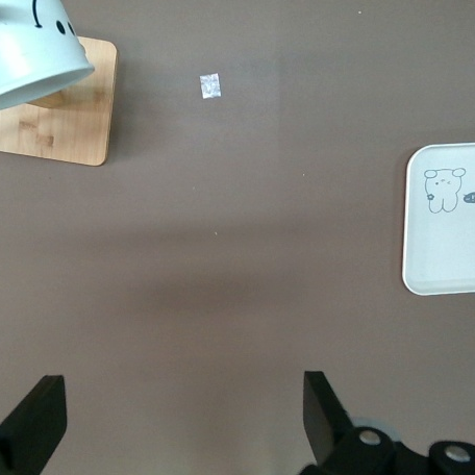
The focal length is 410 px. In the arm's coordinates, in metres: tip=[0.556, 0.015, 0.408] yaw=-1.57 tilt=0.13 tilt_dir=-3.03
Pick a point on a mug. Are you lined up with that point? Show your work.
Mug: pixel (6, 38)
Going straight down, the gripper lands at: (200, 210)
Offset right in the image: about -0.115 m
Offset up in the image: about 0.163 m
Image right, in the arm's axes = (cos(yaw), sin(yaw)) = (cos(-1.57), sin(-1.57)) = (0.001, -1.000)
Image up, in the arm's axes = (-sin(yaw), cos(yaw)) = (1.000, 0.001)
Move = offset right * image right + offset up * image up = -0.115 * (0.001, -1.000) + 0.163 * (1.000, 0.001) = (0.163, 0.115) m
New position = tip + move = (0.556, 0.015) + (0.163, 0.115) = (0.719, 0.130) m
Length of the move = sqrt(0.163^2 + 0.115^2) = 0.199 m
Lined up (within 0.02 m)? 0.199 >= 0.02, so no
